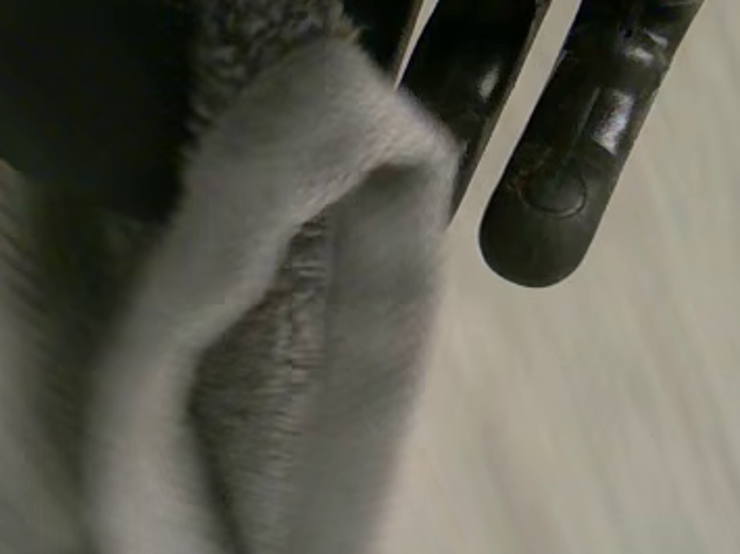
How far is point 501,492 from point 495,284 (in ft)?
0.473

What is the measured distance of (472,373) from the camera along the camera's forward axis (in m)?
0.588

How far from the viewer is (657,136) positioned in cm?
56.8

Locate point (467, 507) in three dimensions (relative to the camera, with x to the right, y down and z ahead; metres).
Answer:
(0.067, 0.161, 0.586)

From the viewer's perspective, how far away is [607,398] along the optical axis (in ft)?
1.869

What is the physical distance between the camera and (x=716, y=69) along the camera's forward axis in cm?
56.2

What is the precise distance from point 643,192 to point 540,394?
152mm

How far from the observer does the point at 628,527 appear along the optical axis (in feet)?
1.854

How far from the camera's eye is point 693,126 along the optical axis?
0.564 m

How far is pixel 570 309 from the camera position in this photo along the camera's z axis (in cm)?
57.6

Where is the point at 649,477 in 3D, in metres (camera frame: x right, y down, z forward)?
(0.182, 0.133, 0.564)

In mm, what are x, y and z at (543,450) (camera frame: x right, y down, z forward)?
(116, 119, 577)

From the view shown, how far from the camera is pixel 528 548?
0.578 meters

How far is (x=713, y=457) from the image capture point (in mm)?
556
